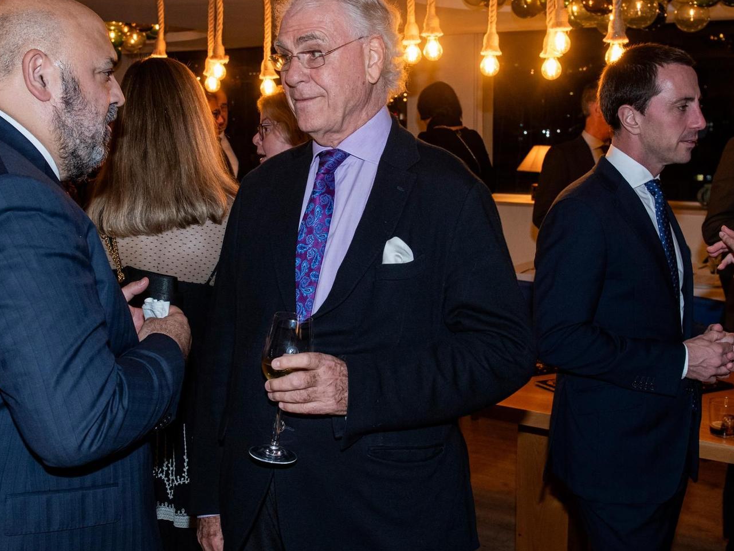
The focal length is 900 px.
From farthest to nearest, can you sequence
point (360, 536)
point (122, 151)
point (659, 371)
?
point (122, 151)
point (659, 371)
point (360, 536)

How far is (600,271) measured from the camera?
220 cm

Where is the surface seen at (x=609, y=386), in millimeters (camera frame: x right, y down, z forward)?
(617, 281, 2248)

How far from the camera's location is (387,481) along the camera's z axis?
165cm

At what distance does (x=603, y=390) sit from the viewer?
88.8 inches

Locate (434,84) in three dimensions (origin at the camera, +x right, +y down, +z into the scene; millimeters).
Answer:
(479, -1344, 6352)

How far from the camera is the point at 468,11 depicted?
7.81 metres

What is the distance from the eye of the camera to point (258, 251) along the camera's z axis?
1.85 meters

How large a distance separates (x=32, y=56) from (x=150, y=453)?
0.70 m

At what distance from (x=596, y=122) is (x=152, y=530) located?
4737 millimetres

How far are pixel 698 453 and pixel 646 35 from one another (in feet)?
23.1

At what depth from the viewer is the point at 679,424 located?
2252mm

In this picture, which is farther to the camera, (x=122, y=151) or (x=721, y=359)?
(x=122, y=151)

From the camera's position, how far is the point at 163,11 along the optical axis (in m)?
5.27

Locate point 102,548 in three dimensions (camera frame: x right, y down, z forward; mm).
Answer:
(-433, 449, 1471)

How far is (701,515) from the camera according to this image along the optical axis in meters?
4.34

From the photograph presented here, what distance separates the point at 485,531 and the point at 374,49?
9.61 feet

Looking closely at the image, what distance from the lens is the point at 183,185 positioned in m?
2.65

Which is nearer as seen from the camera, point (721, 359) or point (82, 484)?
point (82, 484)

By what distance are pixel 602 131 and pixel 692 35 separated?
3649 mm

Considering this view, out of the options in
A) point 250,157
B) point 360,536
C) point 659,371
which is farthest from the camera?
point 250,157

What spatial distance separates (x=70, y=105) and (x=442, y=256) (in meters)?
0.71
